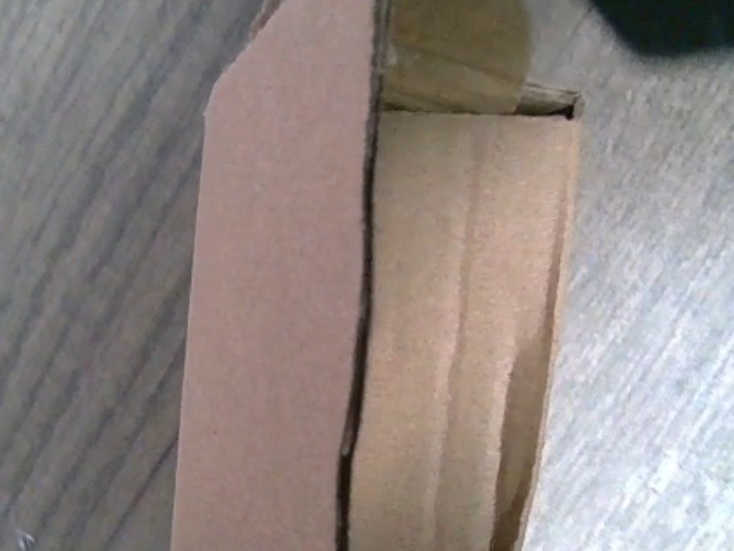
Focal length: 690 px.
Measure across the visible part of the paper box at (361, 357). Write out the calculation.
Real span ≈ 4.5 cm
Edge pixels: (188, 343), (549, 373)
Span in pixels = sqrt((549 - 188)^2 + (373 - 343)^2) = 362 px
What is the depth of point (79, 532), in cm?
20.0
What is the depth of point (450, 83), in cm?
7.4
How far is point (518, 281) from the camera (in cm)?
8.0
